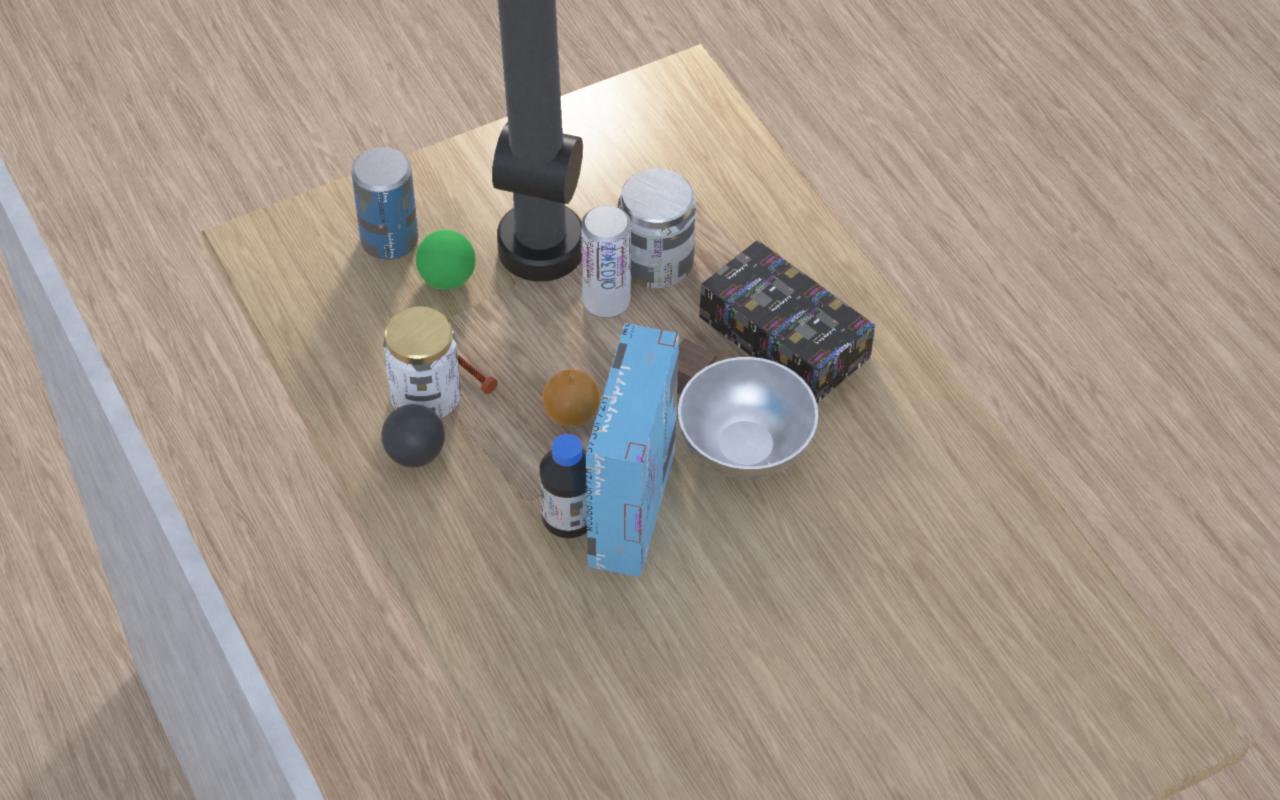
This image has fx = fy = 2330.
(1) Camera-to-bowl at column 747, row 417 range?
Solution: Approx. 2.49 m.
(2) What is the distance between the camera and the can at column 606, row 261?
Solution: Approx. 2.50 m.
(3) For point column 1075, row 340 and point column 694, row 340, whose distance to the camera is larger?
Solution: Point column 1075, row 340.
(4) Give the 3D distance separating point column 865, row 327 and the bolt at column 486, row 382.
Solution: Approx. 0.41 m.
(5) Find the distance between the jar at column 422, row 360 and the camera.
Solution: Approx. 2.41 m.
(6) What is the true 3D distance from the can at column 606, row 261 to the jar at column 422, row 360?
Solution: Approx. 0.24 m.
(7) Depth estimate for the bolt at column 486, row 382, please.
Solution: Approx. 2.50 m.
